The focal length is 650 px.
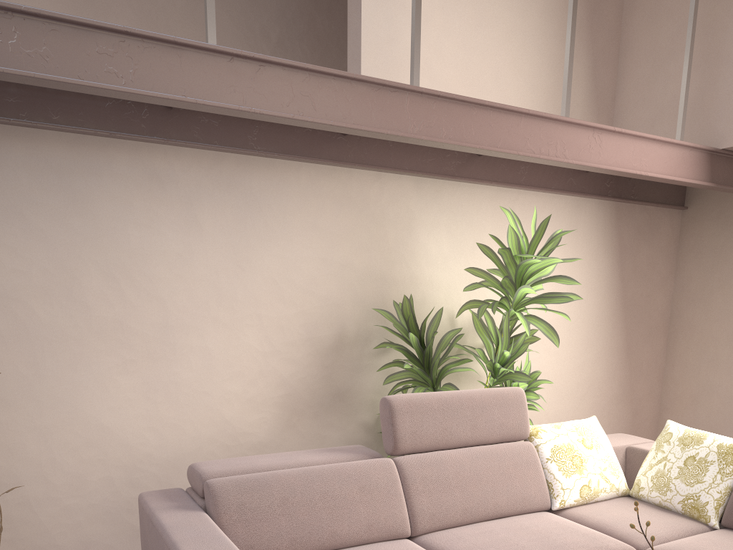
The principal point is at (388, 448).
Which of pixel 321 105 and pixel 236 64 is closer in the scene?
pixel 236 64

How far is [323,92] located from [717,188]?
101 inches

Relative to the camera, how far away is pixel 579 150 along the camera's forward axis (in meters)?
3.27

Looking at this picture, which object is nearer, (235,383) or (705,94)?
(235,383)

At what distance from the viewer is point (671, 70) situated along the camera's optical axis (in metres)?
3.97

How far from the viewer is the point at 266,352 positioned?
3.41 m

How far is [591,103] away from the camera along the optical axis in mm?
4259

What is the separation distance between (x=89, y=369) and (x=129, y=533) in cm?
83

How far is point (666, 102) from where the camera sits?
4029 mm

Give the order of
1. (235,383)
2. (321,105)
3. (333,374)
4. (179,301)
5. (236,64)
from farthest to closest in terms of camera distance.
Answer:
1. (333,374)
2. (235,383)
3. (179,301)
4. (321,105)
5. (236,64)

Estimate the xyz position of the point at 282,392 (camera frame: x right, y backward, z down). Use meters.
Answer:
(-0.57, -3.50, -0.30)

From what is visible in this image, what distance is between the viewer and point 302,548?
8.09 ft

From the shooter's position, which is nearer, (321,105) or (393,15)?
(321,105)

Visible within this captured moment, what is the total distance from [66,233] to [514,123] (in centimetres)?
210

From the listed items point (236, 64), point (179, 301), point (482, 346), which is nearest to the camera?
point (236, 64)

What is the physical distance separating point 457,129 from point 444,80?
105cm

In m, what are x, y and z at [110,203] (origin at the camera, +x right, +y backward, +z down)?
(-1.25, -2.91, -1.10)

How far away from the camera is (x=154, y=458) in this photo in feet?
10.6

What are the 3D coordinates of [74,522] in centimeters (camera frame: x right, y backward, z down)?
(-150, -311, 35)

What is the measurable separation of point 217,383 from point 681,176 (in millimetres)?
2821

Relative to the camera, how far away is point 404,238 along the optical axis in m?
3.68

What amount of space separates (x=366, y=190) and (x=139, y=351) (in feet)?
4.82

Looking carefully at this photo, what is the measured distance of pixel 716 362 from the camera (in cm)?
464
